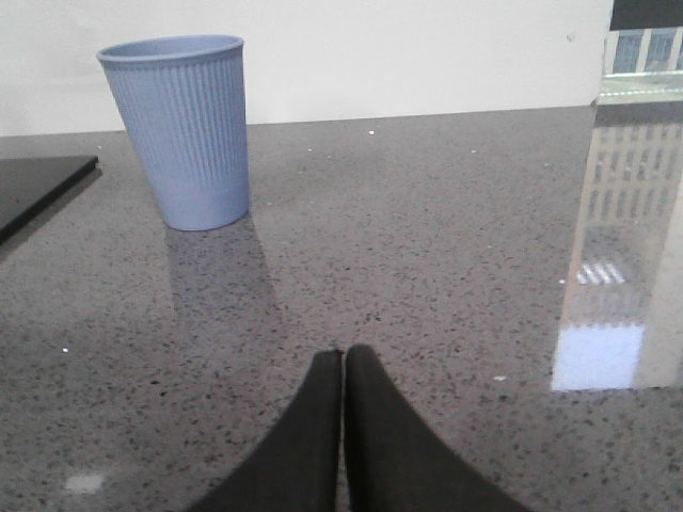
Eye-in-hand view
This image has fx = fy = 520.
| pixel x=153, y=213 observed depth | 36.6 centimetres |
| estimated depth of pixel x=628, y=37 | 52.2 centimetres |
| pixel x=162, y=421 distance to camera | 19.6 centimetres |
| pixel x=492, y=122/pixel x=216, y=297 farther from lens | Pixel x=492, y=122 |
